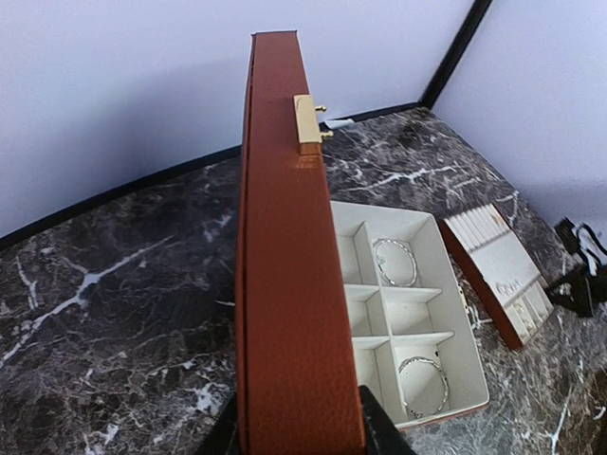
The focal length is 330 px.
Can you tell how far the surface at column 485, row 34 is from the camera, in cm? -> roughly 57.0 centimetres
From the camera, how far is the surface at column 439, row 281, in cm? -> roughly 33.1 centimetres
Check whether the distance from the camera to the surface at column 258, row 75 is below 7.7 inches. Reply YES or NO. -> YES
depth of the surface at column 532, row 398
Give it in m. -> roughly 0.311 metres
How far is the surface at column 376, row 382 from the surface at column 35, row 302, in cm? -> roughly 34.0 centimetres
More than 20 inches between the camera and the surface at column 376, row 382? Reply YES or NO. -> NO
